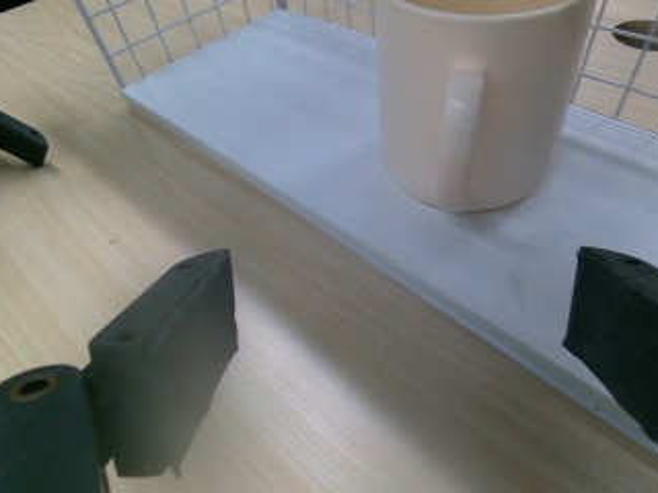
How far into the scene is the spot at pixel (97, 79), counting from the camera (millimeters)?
373 mm
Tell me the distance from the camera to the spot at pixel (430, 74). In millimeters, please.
160 mm
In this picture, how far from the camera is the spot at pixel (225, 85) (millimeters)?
309 mm
